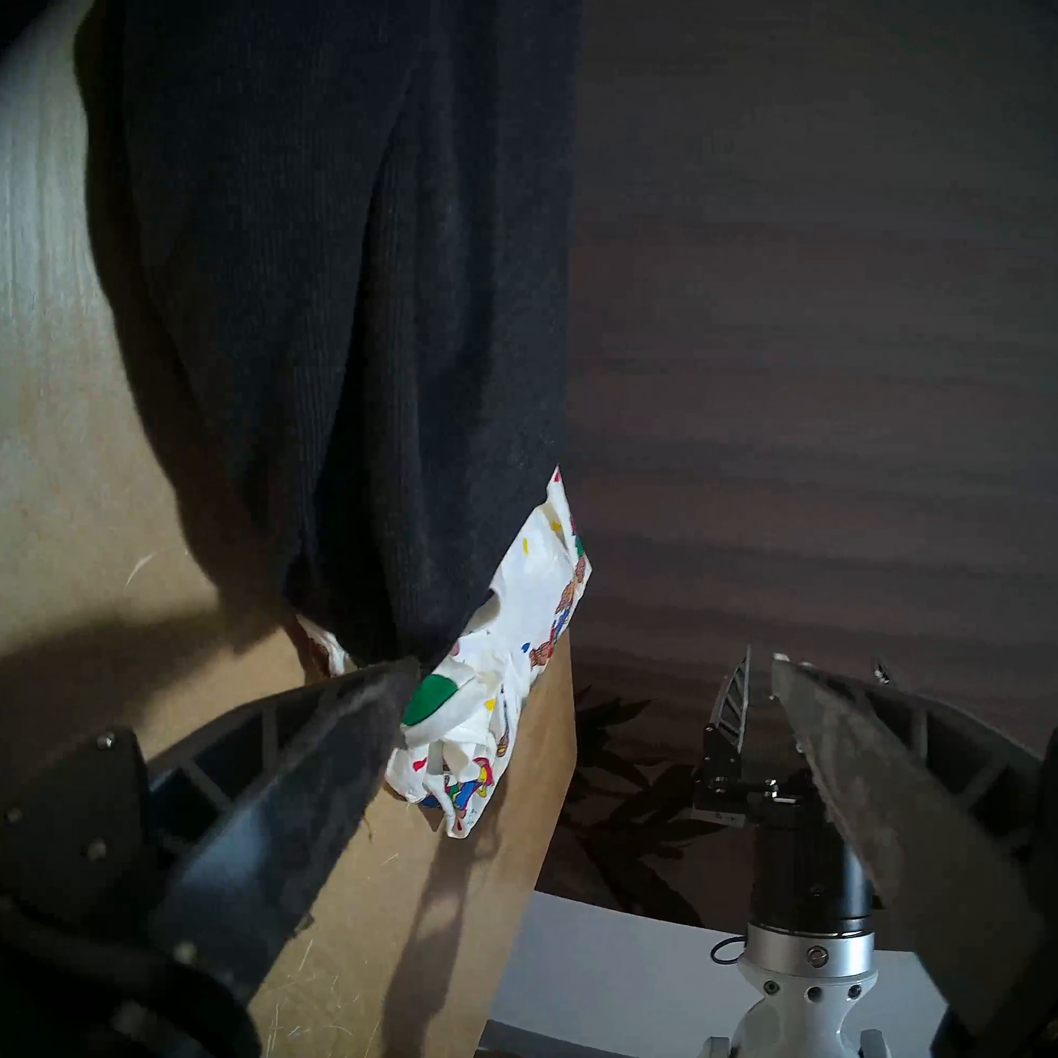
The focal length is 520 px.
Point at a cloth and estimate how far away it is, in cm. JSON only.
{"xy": [463, 711], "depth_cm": 20.4}
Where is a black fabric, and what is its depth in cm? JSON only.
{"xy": [349, 170], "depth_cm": 10.7}
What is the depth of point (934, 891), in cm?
6.1
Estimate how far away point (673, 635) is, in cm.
126.3
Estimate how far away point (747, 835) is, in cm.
116.0
